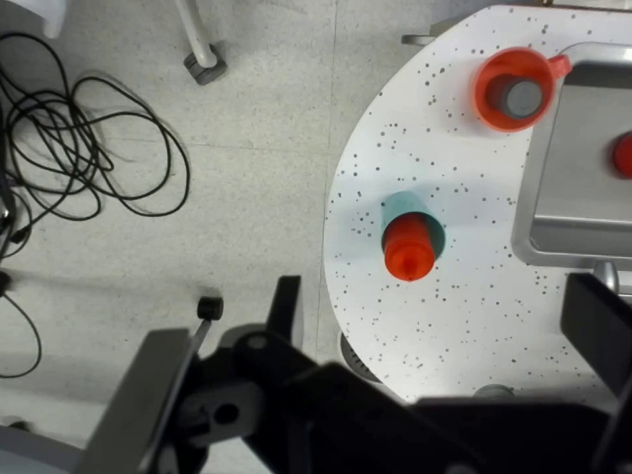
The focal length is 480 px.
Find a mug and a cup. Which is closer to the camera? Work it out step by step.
Mug: pixel (526, 60), depth ≈ 33.3 cm
Cup: pixel (402, 200), depth ≈ 39.0 cm
Comparison: 33.3 < 39.0
Closer: mug
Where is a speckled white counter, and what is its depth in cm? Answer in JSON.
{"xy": [467, 316], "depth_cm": 45.6}
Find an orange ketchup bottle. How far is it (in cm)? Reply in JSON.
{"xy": [408, 251], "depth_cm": 30.9}
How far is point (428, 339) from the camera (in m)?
0.467
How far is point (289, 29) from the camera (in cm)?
88.4
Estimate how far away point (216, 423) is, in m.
0.113
